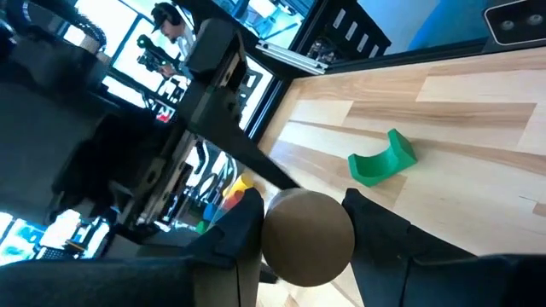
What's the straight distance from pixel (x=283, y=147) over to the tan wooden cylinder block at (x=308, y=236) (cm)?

41.8 cm

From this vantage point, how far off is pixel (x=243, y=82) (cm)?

19.2 cm

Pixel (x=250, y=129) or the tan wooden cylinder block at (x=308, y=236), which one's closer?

the tan wooden cylinder block at (x=308, y=236)

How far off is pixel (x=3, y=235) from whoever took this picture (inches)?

125.2 in

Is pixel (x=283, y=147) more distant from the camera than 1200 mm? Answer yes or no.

no

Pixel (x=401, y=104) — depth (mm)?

326 mm

